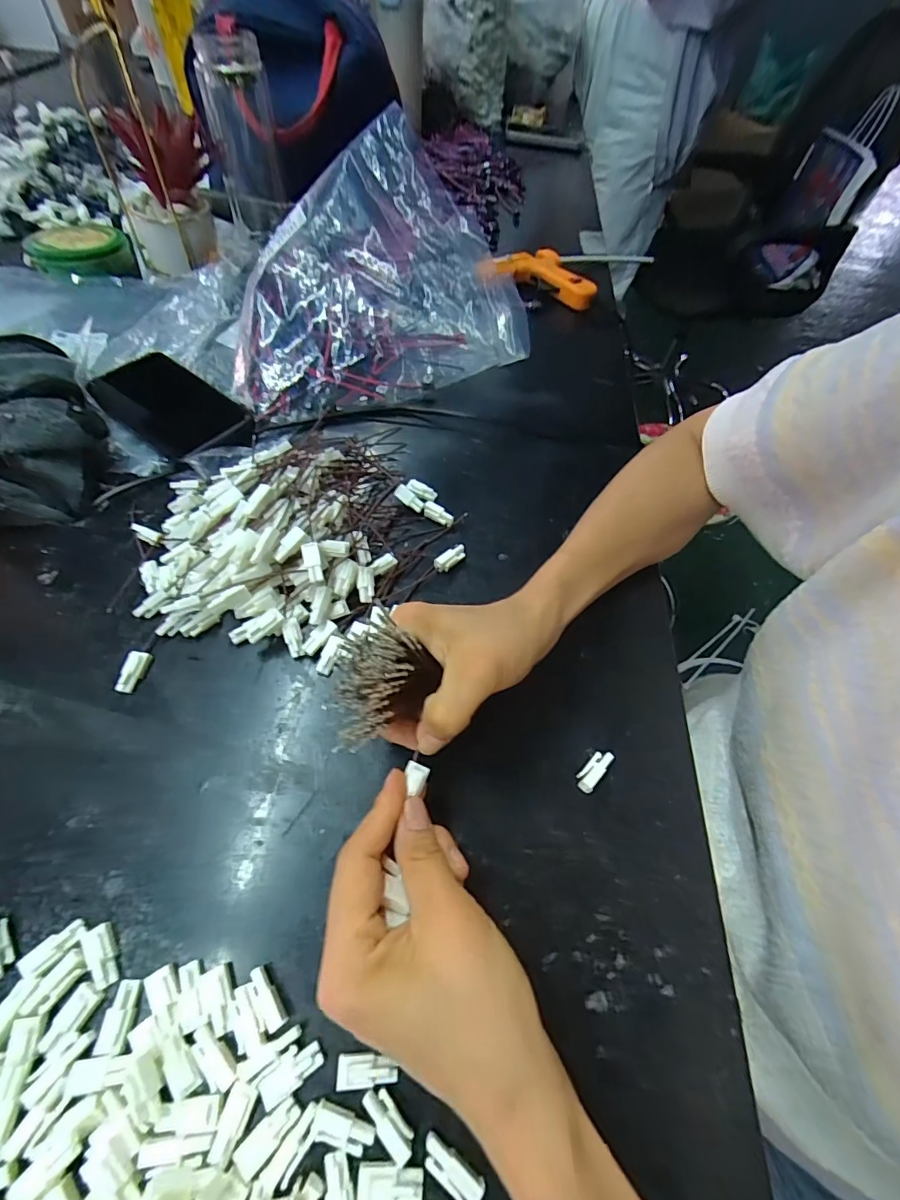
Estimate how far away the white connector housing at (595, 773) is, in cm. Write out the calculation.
Opposite edges: (609, 751), (581, 791)
True span ~ 2.8 cm
Span in pixels = sqrt((609 - 581)**2 + (791 - 751)**2) = 49 px
Focal length ~ 480 px
Depth = focal length * true span / span in pixels = 480 * 2.8 / 49 = 27.4 cm
